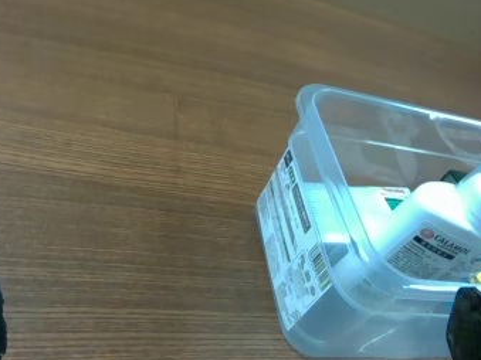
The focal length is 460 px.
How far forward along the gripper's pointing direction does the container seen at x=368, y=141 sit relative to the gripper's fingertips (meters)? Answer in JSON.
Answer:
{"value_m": 0.204}
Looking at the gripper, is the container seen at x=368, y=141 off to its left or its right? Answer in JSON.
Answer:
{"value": "right"}
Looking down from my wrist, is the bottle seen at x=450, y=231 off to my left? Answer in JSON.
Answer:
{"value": false}
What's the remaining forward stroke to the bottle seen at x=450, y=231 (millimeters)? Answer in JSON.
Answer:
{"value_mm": 114}
